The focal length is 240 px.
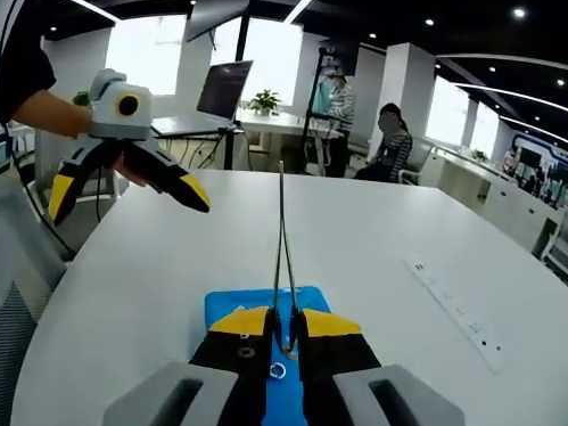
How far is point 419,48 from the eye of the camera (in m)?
2.940

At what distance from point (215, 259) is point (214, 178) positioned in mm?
355

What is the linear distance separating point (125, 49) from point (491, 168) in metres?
7.228

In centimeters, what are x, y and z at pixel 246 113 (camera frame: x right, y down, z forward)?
(-47.2, -123.4, 278.2)

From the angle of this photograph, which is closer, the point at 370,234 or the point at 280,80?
the point at 370,234

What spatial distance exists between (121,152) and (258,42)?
4.342 meters

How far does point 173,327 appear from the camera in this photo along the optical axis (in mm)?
228

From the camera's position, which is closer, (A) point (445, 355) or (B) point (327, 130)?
(A) point (445, 355)

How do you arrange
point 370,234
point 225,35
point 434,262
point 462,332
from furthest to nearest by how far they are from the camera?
point 225,35 → point 370,234 → point 434,262 → point 462,332

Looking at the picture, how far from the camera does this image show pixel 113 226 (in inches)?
14.43

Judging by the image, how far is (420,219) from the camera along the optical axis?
0.605 m

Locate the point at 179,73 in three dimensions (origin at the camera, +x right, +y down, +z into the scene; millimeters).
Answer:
(-1887, -2458, 3464)

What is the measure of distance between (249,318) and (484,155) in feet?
19.256

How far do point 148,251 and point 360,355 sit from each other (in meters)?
0.358

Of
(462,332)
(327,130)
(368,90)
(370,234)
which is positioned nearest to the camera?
(462,332)

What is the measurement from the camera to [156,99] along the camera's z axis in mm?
3549

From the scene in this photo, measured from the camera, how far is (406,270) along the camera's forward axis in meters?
0.386

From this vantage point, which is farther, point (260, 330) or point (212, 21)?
point (212, 21)

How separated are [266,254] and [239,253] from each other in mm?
44

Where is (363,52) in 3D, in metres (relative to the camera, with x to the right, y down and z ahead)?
(1.549, -3.091, 3.727)

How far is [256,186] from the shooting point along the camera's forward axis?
25.38 inches

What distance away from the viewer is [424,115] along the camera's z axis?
354.5 centimetres

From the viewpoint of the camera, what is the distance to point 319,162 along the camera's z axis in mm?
2325
